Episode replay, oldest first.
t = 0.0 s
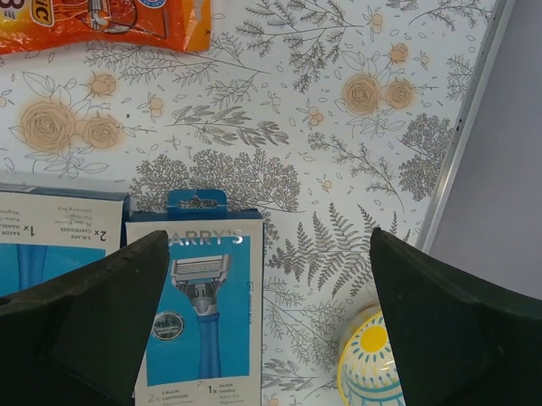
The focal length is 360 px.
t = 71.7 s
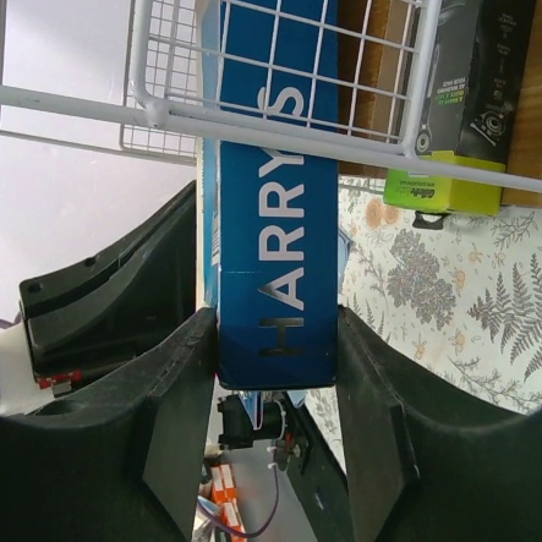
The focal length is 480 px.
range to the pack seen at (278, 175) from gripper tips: 4.4 cm
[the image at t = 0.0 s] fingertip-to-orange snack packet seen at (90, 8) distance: 23.4 cm
